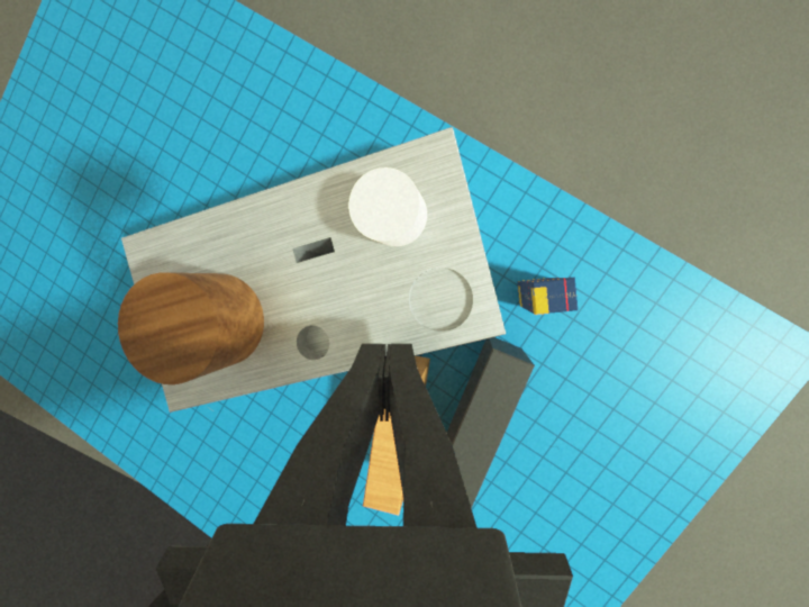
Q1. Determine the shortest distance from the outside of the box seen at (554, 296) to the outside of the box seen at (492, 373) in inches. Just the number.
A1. 1

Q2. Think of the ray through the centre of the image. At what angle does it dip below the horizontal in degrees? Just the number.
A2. 80

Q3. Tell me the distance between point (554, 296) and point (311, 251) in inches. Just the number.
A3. 6

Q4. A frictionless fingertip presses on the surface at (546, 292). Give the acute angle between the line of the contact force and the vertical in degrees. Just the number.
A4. 0

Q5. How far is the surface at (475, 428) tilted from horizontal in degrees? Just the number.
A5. 0

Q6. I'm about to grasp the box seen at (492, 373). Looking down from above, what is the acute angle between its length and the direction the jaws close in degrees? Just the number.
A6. 69

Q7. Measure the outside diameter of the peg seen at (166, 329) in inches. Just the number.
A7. 2

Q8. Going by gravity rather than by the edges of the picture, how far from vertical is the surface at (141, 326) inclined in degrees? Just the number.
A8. 90

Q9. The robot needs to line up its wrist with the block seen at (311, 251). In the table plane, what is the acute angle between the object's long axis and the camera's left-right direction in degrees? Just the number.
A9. 15

